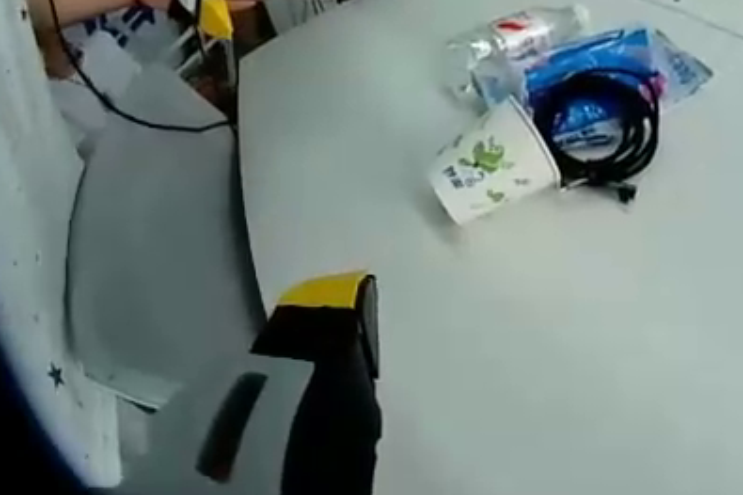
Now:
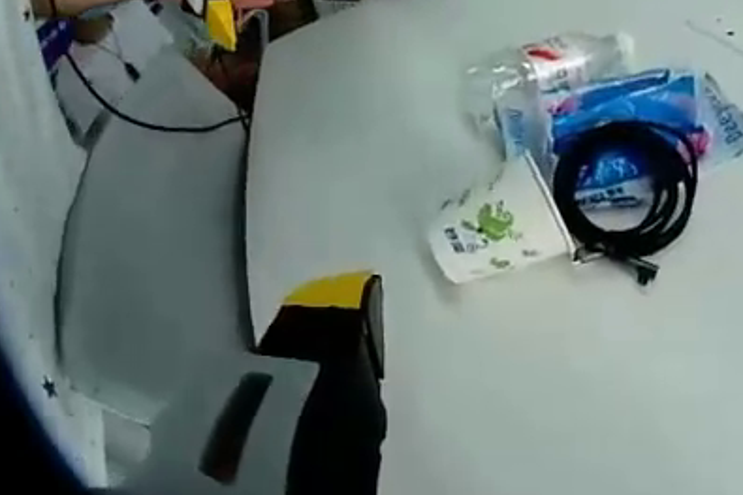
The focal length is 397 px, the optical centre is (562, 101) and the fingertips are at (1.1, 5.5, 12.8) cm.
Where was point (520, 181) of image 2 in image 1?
[507, 118]
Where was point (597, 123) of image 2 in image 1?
[565, 76]
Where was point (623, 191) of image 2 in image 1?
[595, 130]
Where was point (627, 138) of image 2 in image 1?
[592, 87]
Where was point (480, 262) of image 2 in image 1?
[478, 195]
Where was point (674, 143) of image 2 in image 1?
[635, 86]
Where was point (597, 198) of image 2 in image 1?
[572, 139]
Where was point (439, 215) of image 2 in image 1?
[436, 160]
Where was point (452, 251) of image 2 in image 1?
[452, 187]
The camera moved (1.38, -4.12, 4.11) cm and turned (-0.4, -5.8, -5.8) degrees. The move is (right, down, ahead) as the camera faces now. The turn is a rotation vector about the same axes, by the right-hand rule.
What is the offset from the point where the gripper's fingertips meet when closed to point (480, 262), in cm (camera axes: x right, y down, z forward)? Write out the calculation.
Match in image 1: (478, 195)
Lens distortion: too large to triangulate
Depth ≈ 22.4 cm
Right of the camera ≈ -5.0 cm
Down from the camera ≈ 9.8 cm
From the fingertips = (right, down, depth) − fingertips = (-5.0, 9.8, 22.4) − (1.1, 5.5, 12.8) = (-6.1, 4.3, 9.6) cm
Between the fingers? no
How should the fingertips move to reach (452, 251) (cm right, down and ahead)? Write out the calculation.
Match in image 1: (452, 187)
Lens distortion: too large to triangulate
Depth ≈ 22.1 cm
Right of the camera ≈ -6.6 cm
Down from the camera ≈ 9.1 cm
From the fingertips = (right, down, depth) − fingertips = (-6.6, 9.1, 22.1) − (1.1, 5.5, 12.8) = (-7.7, 3.6, 9.3) cm
Between the fingers? no
